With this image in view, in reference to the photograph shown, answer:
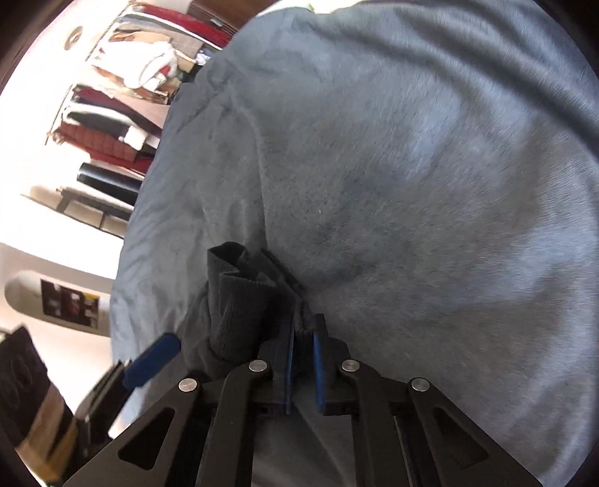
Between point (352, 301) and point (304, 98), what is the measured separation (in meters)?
0.172

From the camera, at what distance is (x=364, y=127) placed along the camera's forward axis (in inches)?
4.62

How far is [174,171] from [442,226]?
0.539 m

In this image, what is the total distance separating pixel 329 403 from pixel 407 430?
2.8 cm

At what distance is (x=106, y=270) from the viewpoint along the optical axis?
55.16 inches

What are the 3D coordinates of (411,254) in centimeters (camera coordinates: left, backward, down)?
(-4.4, -8.6, -0.2)

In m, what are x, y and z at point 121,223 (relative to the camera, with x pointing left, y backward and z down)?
(1.305, -1.276, -0.246)

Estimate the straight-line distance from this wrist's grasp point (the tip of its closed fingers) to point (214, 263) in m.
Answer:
0.064

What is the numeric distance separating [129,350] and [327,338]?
0.595m

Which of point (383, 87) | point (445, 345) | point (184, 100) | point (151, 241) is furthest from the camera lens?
point (184, 100)

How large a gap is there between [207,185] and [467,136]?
25.5 centimetres

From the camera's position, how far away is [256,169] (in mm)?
179

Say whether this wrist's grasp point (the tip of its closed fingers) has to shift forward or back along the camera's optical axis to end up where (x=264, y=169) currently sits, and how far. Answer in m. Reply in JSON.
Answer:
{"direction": "forward", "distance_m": 0.033}

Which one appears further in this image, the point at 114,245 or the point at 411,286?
the point at 114,245

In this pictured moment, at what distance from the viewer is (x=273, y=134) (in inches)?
6.79

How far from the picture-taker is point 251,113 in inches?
8.22

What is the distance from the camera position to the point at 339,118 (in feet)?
0.436

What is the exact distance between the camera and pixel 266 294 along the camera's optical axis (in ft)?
0.372

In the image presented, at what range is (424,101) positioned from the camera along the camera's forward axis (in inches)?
3.60

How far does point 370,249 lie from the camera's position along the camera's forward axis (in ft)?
0.328

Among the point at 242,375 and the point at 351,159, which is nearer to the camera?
the point at 242,375

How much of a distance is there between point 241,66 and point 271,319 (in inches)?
16.74

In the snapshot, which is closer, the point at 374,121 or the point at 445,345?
the point at 445,345

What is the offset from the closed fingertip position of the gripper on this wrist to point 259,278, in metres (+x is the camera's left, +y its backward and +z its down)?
(0.026, -0.002, -0.025)

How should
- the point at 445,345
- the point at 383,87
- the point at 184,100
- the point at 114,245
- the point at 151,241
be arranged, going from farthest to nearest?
the point at 114,245, the point at 184,100, the point at 151,241, the point at 383,87, the point at 445,345

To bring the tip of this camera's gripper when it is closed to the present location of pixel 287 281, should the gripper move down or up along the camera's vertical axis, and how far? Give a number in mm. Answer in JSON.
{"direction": "up", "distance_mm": 24}

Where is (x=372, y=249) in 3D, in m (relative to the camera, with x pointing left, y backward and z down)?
(-0.031, -0.099, -0.004)
